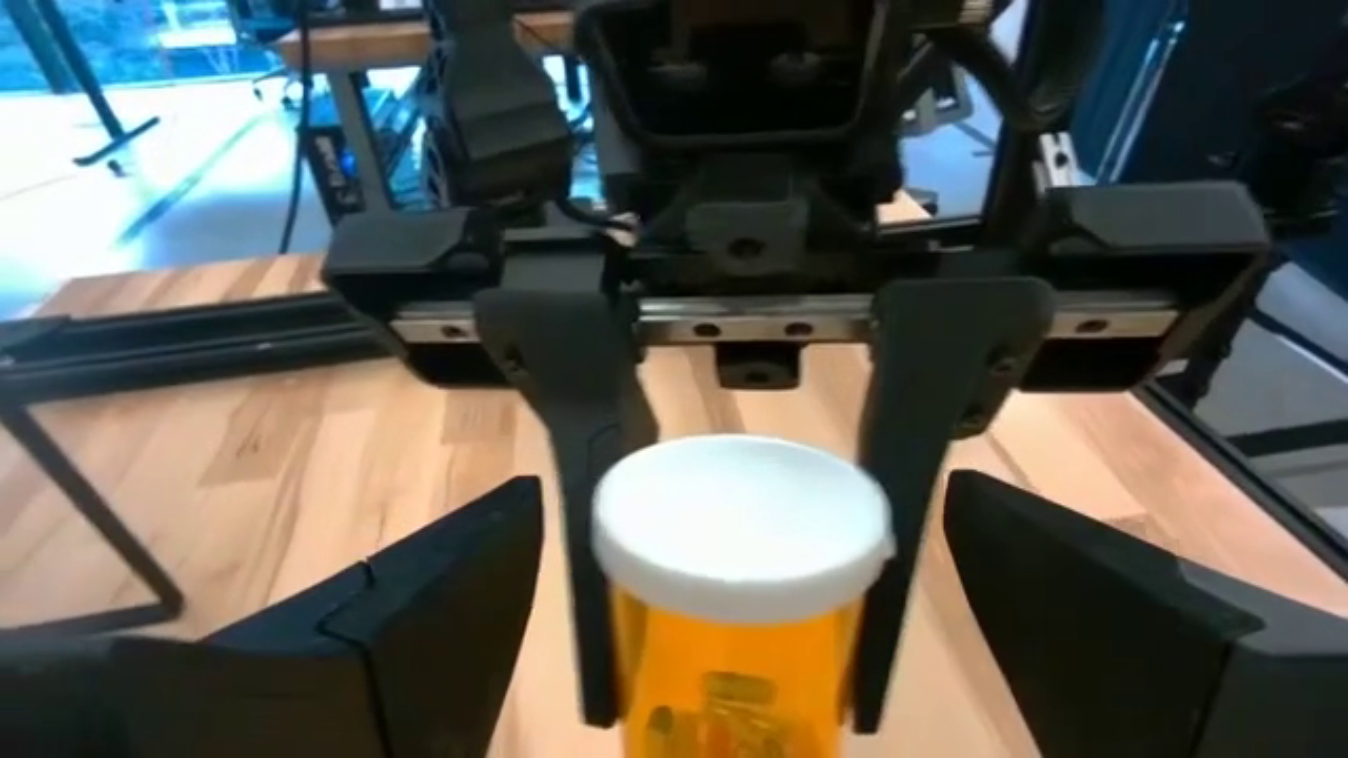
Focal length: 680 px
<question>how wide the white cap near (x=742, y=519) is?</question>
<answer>4.3 centimetres.</answer>
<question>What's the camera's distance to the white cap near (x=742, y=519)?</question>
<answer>10.0 centimetres.</answer>
